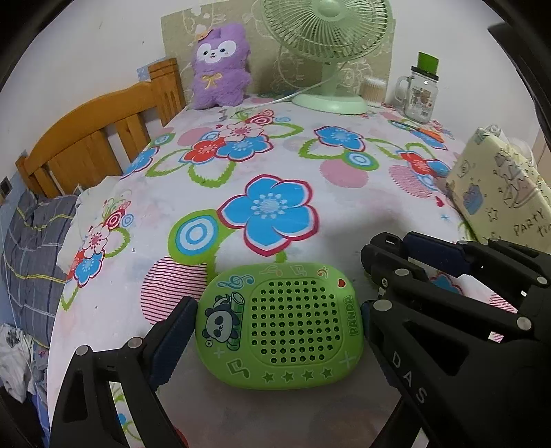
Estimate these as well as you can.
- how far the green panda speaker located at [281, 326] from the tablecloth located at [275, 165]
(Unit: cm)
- 17.4 cm
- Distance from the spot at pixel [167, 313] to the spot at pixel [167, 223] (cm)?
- 8.6 cm
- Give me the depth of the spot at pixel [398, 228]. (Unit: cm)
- 16.5 cm
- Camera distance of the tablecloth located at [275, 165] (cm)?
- 22.3 cm
